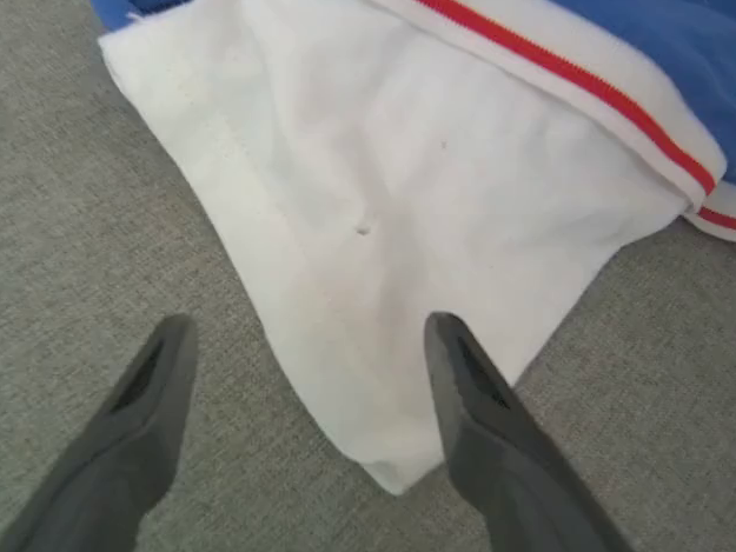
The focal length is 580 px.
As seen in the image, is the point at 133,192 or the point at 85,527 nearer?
the point at 85,527

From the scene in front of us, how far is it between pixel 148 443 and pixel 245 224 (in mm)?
81

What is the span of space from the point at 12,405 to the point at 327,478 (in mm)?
72

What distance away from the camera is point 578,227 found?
0.16 metres

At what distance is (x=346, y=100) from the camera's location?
0.15m

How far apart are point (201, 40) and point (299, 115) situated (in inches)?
1.42

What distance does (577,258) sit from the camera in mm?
167

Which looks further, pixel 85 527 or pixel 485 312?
pixel 485 312

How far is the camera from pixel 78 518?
0.208 ft

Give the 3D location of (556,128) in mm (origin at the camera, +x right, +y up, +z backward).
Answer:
(49, 39, -155)

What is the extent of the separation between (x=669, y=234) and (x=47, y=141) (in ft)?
0.65

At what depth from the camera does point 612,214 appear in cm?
16.2

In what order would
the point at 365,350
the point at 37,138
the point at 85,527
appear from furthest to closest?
the point at 37,138 > the point at 365,350 > the point at 85,527

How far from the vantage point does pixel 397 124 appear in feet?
0.50

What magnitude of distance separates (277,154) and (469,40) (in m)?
0.06

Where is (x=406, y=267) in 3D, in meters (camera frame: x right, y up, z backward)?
(0.009, 0.002, -0.148)

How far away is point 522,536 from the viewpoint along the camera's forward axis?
0.07m

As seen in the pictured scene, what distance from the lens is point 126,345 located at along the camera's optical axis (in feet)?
0.45

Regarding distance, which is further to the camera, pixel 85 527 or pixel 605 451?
pixel 605 451

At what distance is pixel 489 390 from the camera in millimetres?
89

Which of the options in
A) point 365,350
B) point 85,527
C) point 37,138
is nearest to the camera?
point 85,527

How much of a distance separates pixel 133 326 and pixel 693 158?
14.9 cm

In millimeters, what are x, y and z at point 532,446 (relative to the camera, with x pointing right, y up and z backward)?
(21, -22, -78)
